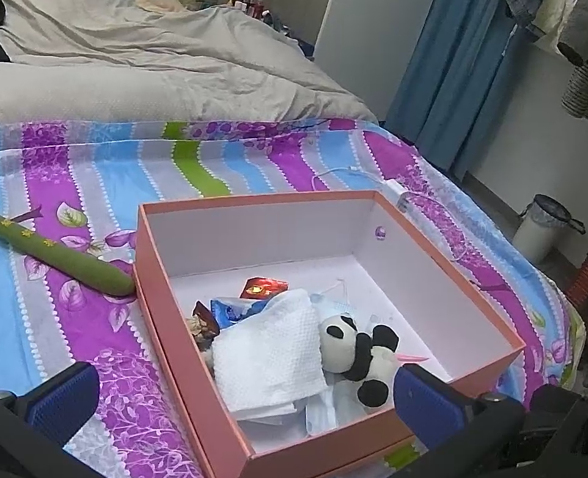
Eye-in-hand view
closest to lens, the open salmon-pink cardboard box at pixel x=371, y=431 or the folded white towel at pixel x=271, y=360: The open salmon-pink cardboard box.
closer one (the long green soft toy at pixel x=5, y=232, pixel x=316, y=270): The long green soft toy at pixel x=5, y=232.
the small panda plush at pixel x=356, y=357 depth estimate: 46.8 cm.
pixel x=421, y=297 to the striped bedspread at pixel x=17, y=318 dist: 50.2 cm.
pixel x=411, y=25 distance from lens: 230.5 cm.
